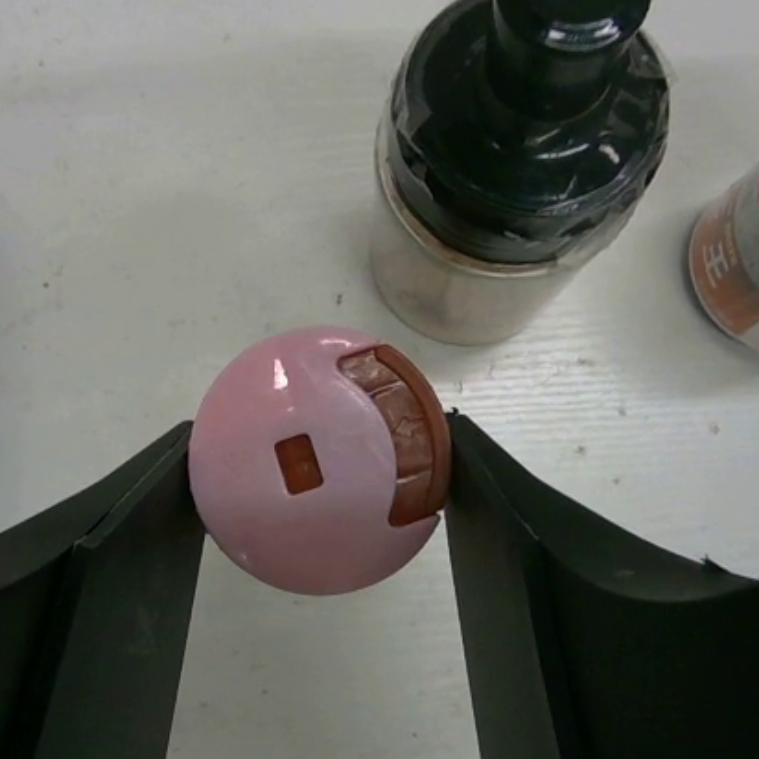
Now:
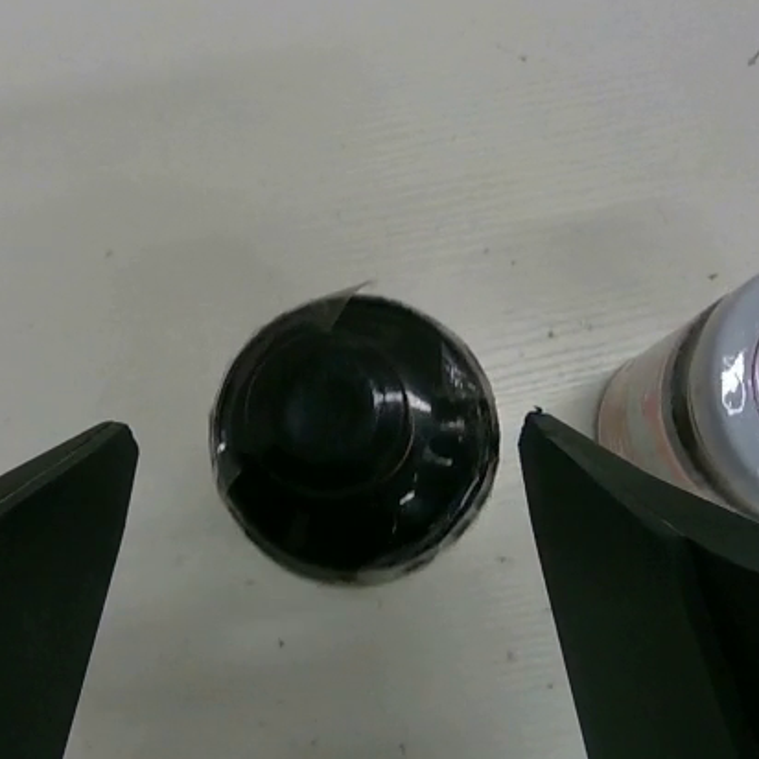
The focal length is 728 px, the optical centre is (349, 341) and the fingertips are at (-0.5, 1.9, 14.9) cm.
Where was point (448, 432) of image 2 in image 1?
[630, 102]
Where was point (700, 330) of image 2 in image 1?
out of view
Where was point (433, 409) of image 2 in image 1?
[624, 74]
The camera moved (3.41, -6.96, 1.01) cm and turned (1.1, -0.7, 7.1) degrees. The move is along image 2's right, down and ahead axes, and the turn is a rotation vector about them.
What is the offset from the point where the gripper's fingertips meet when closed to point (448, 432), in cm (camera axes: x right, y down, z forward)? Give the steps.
Match in image 1: (630, 102)
Lens distortion: small
With the camera's turn undone = (630, 102) rotated by (-1.1, 0.7, -7.1) degrees = (608, 83)
Shift in y = 83 − 432 = -349 px
Pixels from centre = 83 − 341 = -258 px
Depth = (focal length × move down − pixels from centre × move ahead) / shift = (728 × (-6.96) − (-258) × 1.01) / (-349) = (-5066.88 − (-260.58)) / (-349) = -4806.3 / (-349) = 13.8 cm
Right of the camera = (x − centre x) × depth / focal length = (448 − 349) × 13.8 / 728 = 1.9 cm
Down from the camera = (y − centre y) × depth / focal length = (432 − 341) × 13.8 / 728 = 1.7 cm
Offset = (right, down, depth) − fingertips = (1.9, 1.7, 13.8) − (-0.5, 1.9, 14.9) = (2.4, -0.2, -1.1) cm
Between the fingers? maybe
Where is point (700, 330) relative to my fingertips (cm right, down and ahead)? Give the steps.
Match in image 1: out of view, so can't triangulate
Depth by eye ≈ 16.5 cm
Right of the camera = (x − centre x) × depth / focal length = (700 − 349) × 16.5 / 728 = 8.0 cm
Down from the camera = (y − centre y) × depth / focal length = (330 − 341) × 16.5 / 728 = -0.2 cm
Offset = (right, down, depth) − fingertips = (8.0, -0.2, 16.5) − (-0.5, 1.9, 14.9) = (8.5, -2.1, 1.6) cm
Between the fingers? no
